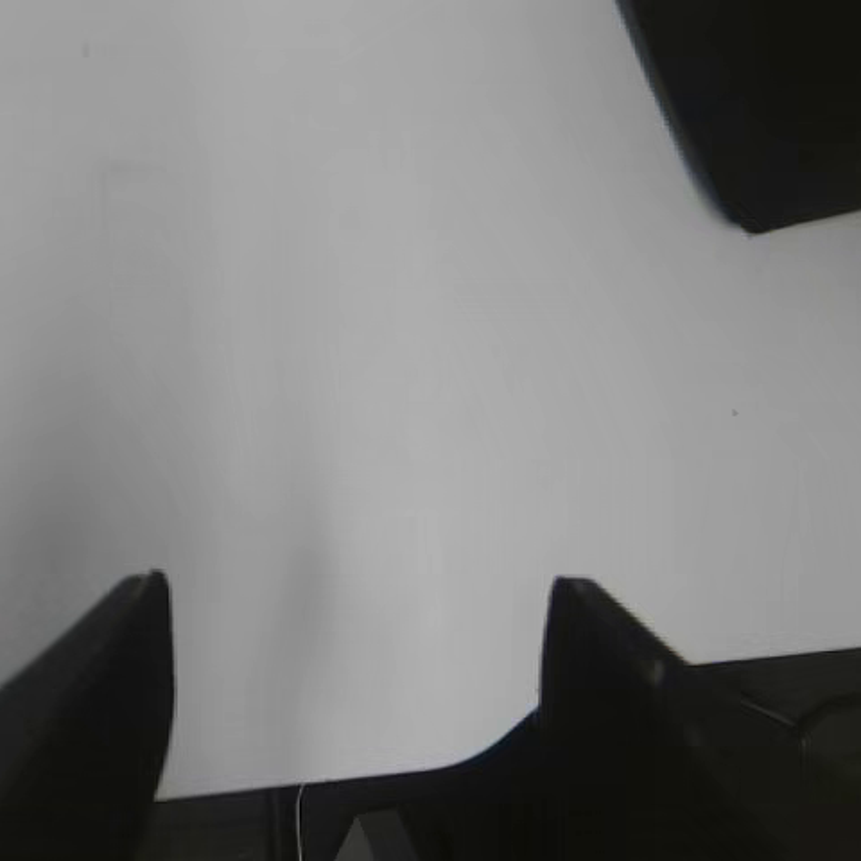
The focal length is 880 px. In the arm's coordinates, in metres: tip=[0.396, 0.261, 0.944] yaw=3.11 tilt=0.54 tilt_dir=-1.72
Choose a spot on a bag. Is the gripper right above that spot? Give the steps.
Bag: pixel (790, 99)
Spot straight below the gripper: (316, 596)
Error right in the image ~ 0.142 m
Error up in the image ~ 0.153 m
Image right, in the arm's axes = (cos(yaw), sin(yaw)) = (cos(3.11), sin(3.11)) = (-1.000, 0.032)
Image up, in the arm's axes = (-sin(yaw), cos(yaw)) = (-0.032, -1.000)
Move = error right * image right + error up * image up = 0.142 * (-1.000, 0.032) + 0.153 * (-0.032, -1.000) = (-0.147, -0.148) m
Goal = tip + move = (0.396, 0.261) + (-0.147, -0.148) = (0.249, 0.113) m
Length of the move = sqrt((-0.147)**2 + (-0.148)**2) = 0.209 m
Lined up (within 0.02 m)? 0.209 >= 0.02, so no
